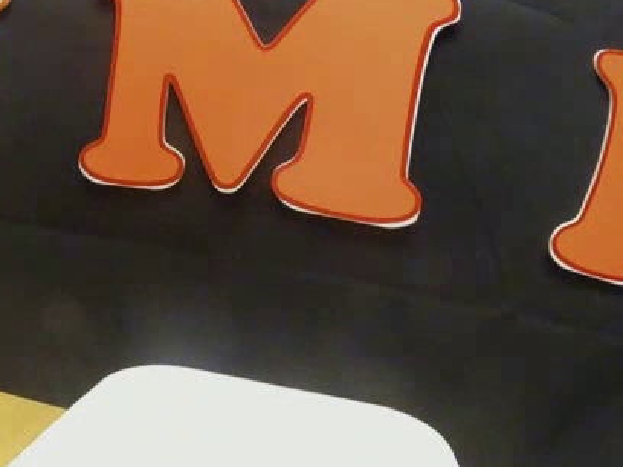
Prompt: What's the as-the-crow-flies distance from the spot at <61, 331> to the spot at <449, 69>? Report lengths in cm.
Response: 57.1

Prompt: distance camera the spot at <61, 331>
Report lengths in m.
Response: 0.560

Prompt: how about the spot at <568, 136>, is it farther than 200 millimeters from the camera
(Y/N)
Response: Y

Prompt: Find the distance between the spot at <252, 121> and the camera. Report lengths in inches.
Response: 18.1

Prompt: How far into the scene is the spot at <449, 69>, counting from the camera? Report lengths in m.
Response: 0.442

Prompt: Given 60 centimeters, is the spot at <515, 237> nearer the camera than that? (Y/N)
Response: Y

